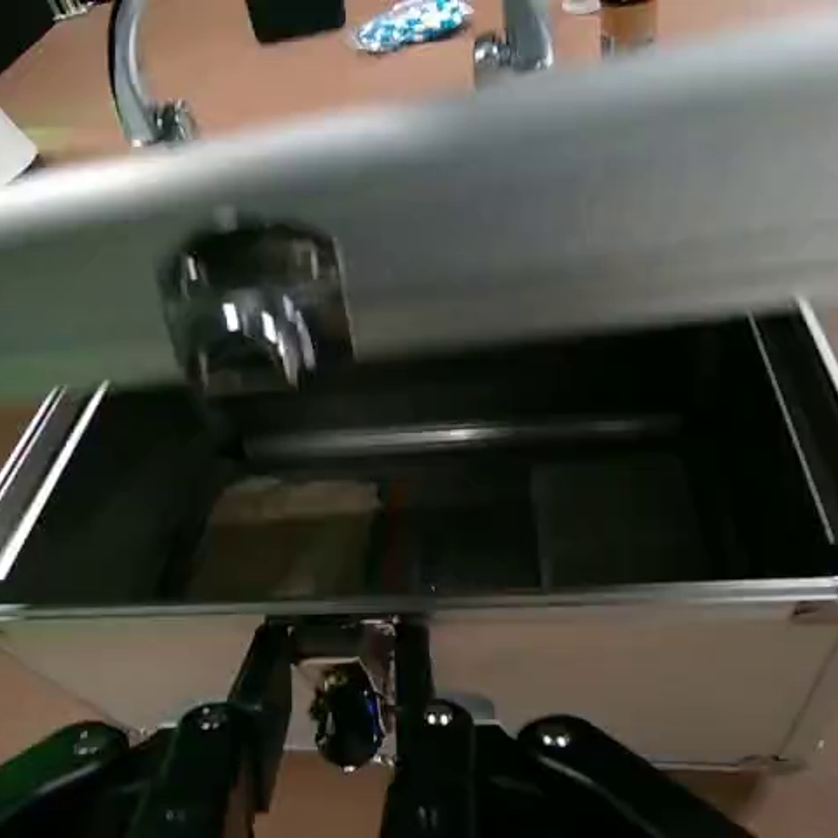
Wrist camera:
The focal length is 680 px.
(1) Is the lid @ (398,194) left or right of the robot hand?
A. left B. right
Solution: B
